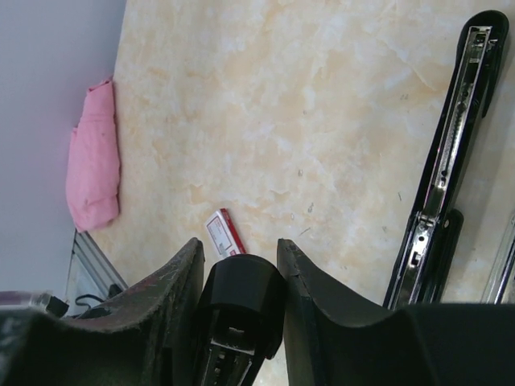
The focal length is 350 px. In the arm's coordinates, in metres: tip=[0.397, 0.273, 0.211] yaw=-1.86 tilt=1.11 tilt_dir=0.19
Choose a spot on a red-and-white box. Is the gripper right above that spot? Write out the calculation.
Red-and-white box: pixel (224, 235)
Where the gripper would land: (403, 227)
Error right in the picture ≈ -0.213 m
Error up in the picture ≈ -0.016 m
Picture right, in the arm's axes = (cos(yaw), sin(yaw)) = (cos(-1.86), sin(-1.86)) = (-0.285, -0.958)
Picture up, in the arm's axes = (-sin(yaw), cos(yaw)) = (0.958, -0.285)
Move = error right × picture right + error up × picture up = -0.213 × (-0.285, -0.958) + (-0.016) × (0.958, -0.285) = (0.045, 0.209) m
New position = tip + move = (0.397, 0.273) + (0.045, 0.209) = (0.442, 0.482) m
Length of the move = √(0.045² + 0.209²) = 0.214 m
Lined up (within 0.02 m)? 0.214 ≥ 0.02, so no
